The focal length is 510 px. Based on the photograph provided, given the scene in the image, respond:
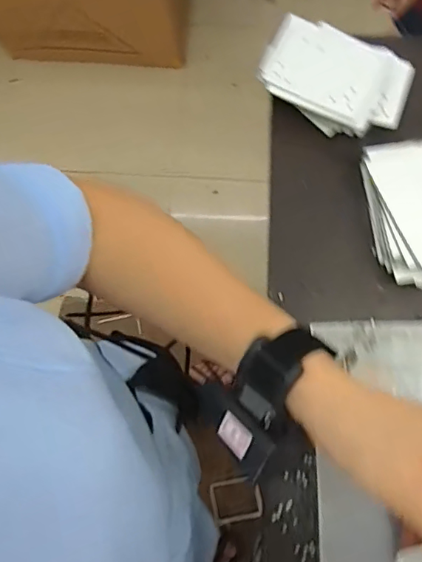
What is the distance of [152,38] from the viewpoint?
4.890 feet

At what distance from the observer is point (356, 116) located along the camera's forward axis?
1.506ft

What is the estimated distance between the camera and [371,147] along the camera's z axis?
0.462 m

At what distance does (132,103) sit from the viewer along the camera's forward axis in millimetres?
1707

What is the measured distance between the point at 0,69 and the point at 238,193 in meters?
0.902

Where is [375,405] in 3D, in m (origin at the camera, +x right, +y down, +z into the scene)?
(0.094, 0.067, 0.288)

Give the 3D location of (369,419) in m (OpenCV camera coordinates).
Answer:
(0.089, 0.073, 0.285)

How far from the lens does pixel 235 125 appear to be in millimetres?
1684

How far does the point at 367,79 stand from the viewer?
46.5cm

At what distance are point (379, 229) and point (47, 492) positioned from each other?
34.0cm

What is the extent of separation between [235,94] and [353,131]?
48.93 inches

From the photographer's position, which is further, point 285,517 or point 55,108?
point 55,108

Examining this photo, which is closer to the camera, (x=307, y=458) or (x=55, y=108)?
(x=307, y=458)

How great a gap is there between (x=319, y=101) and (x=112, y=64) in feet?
4.371

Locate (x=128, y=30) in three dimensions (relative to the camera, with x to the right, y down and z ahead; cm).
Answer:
(-24.0, -75.4, 146.3)

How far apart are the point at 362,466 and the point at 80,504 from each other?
0.149m

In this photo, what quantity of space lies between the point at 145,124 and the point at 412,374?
1534mm

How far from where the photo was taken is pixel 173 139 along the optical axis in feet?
5.782

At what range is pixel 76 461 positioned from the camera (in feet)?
0.968

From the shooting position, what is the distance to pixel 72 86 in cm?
168.3
